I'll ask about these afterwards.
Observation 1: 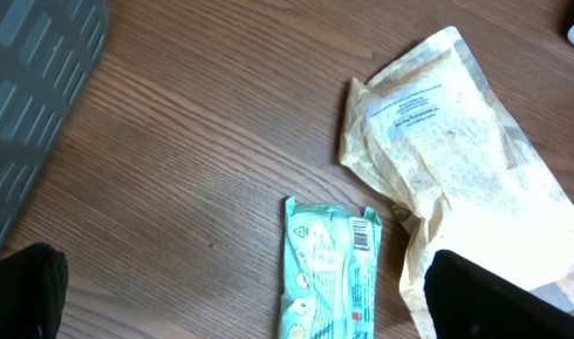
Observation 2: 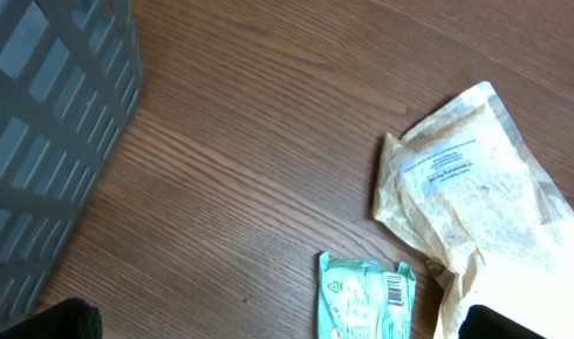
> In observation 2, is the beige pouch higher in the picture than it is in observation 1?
No
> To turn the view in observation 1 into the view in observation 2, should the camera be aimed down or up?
Up
